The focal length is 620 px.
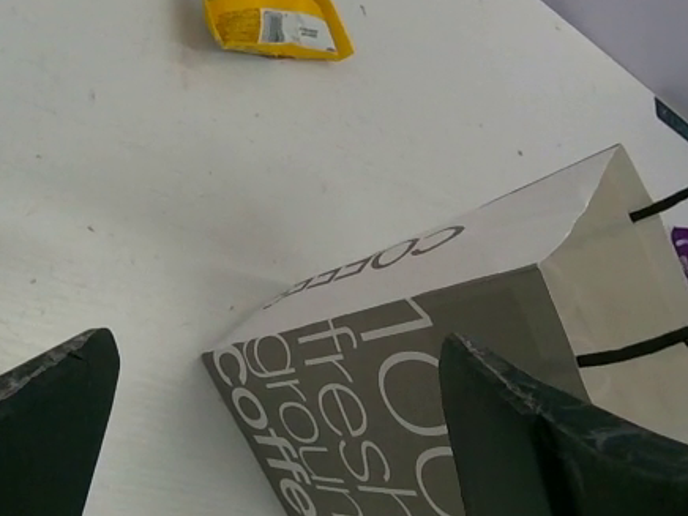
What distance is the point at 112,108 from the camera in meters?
0.359

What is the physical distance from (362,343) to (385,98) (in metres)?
0.306

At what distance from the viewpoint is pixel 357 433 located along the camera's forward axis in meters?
0.275

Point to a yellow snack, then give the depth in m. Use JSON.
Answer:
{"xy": [273, 24], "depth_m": 0.418}

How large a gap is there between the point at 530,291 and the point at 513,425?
104 mm

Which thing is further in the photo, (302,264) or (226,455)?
(302,264)

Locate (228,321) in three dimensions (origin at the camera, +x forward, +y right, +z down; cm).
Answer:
(37.1, -7.0, 3.8)

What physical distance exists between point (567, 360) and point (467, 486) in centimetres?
8.4

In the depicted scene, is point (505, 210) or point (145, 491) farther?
point (145, 491)

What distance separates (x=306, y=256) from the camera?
16.58 inches

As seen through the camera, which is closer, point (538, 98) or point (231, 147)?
point (231, 147)

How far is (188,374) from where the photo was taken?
34.7cm

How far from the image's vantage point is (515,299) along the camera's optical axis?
0.658 ft

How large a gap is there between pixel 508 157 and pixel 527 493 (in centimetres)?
53.7

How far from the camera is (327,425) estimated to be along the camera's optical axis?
0.287m

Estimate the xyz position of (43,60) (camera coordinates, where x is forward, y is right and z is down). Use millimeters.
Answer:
(339, -170, -112)

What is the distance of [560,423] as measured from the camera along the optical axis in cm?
8.9

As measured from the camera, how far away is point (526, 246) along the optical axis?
0.210 m
